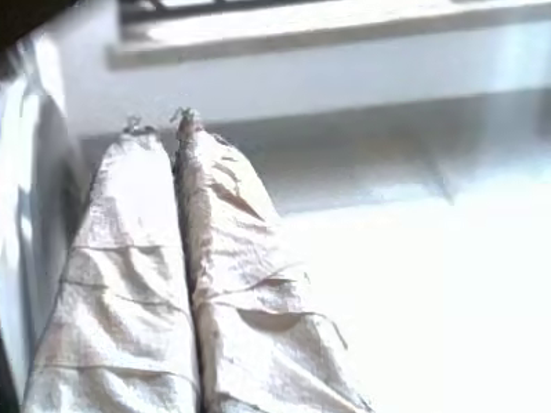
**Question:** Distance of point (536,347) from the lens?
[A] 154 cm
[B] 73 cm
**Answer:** A

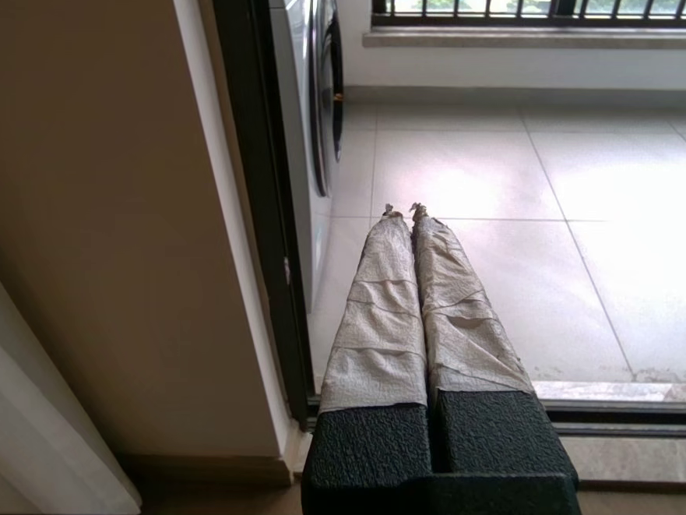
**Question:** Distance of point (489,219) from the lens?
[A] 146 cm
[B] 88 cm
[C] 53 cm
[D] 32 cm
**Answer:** A

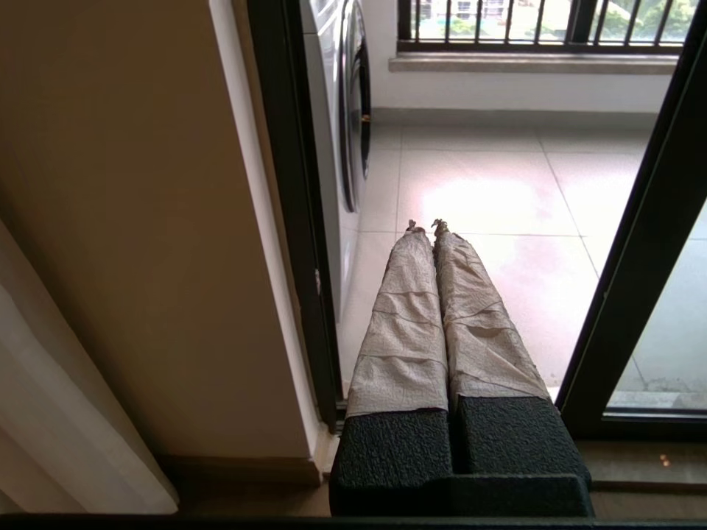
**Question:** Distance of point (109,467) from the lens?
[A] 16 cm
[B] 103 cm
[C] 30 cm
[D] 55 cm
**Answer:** D

